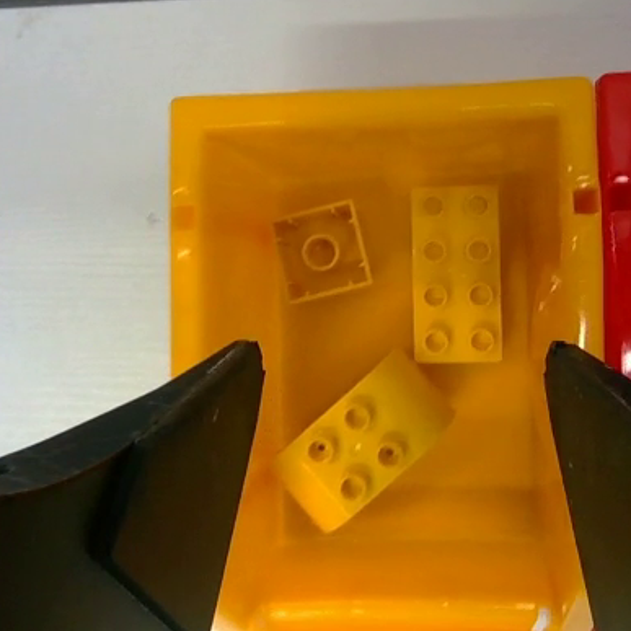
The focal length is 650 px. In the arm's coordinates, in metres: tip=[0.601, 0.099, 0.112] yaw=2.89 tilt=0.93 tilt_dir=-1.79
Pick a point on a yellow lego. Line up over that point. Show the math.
Yellow lego: at (393, 416)
Where the gripper would land: (414, 341)
Error right in the picture ~ -0.006 m
Error up in the picture ~ -0.024 m
Picture right, in the arm's axes = (cos(yaw), sin(yaw)) = (cos(2.89), sin(2.89)) = (-0.969, 0.249)
Picture up, in the arm's axes = (-sin(yaw), cos(yaw)) = (-0.249, -0.969)
Move = error right * picture right + error up * picture up = -0.006 * (-0.969, 0.249) + (-0.024) * (-0.249, -0.969) = (0.012, 0.022) m
New position = tip + move = (0.601, 0.099) + (0.012, 0.022) = (0.613, 0.121) m
Length of the move = sqrt(0.012**2 + 0.022**2) = 0.025 m
Lined up before the move (within 0.02 m)? 0.025 >= 0.02, so no
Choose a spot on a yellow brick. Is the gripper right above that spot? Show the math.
Yellow brick: at (325, 261)
Where the gripper would land: (414, 341)
Error right in the picture ~ -0.032 m
Error up in the picture ~ 0.029 m
Picture right, in the arm's axes = (cos(yaw), sin(yaw)) = (cos(2.89), sin(2.89)) = (-0.969, 0.249)
Picture up, in the arm's axes = (-sin(yaw), cos(yaw)) = (-0.249, -0.969)
Move = error right * picture right + error up * picture up = -0.032 * (-0.969, 0.249) + 0.029 * (-0.249, -0.969) = (0.024, -0.036) m
New position = tip + move = (0.601, 0.099) + (0.024, -0.036) = (0.625, 0.063) m
Length of the move = sqrt(0.024**2 + (-0.036)**2) = 0.043 m
Lined up (within 0.02 m)? 0.043 >= 0.02, so no
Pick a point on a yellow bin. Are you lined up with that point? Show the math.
Yellow bin: at (462, 553)
Where the gripper would land: (414, 341)
Error right in the picture ~ 0.017 m
Error up in the picture ~ -0.077 m
Picture right, in the arm's axes = (cos(yaw), sin(yaw)) = (cos(2.89), sin(2.89)) = (-0.969, 0.249)
Picture up, in the arm's axes = (-sin(yaw), cos(yaw)) = (-0.249, -0.969)
Move = error right * picture right + error up * picture up = 0.017 * (-0.969, 0.249) + (-0.077) * (-0.249, -0.969) = (0.003, 0.079) m
New position = tip + move = (0.601, 0.099) + (0.003, 0.079) = (0.604, 0.178) m
Length of the move = sqrt(0.003**2 + 0.079**2) = 0.079 m
Lined up (within 0.02 m)? 0.079 >= 0.02, so no
